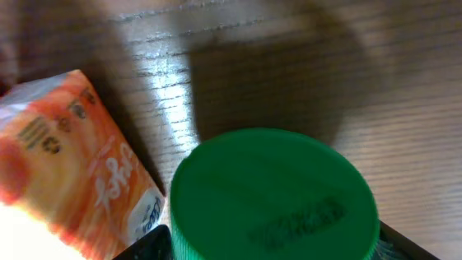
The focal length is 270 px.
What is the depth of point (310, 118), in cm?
10.9
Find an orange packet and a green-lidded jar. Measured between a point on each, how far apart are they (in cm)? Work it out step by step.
Orange packet: at (83, 198), depth ≈ 7.7 cm
Green-lidded jar: at (275, 219), depth ≈ 7.4 cm
Difference in the image plane ≈ 5.6 cm
Depth difference = 7.7 - 7.4 = 0.3 cm
Total distance = √(difference in the image plane² + depth difference²) = √(5.6² + 0.3²) = 5.6 cm
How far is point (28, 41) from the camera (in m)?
0.09
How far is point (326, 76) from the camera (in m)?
0.10
